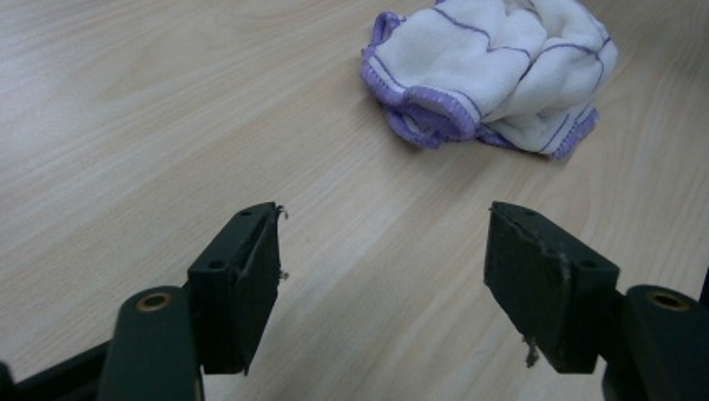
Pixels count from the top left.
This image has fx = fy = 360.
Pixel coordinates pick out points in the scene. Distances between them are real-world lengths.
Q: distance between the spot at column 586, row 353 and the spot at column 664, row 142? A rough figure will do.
0.19 m
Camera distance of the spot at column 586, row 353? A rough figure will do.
0.07 m
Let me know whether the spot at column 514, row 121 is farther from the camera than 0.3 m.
no
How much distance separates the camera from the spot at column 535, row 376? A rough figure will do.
0.12 m
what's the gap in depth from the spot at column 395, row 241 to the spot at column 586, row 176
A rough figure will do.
0.03 m
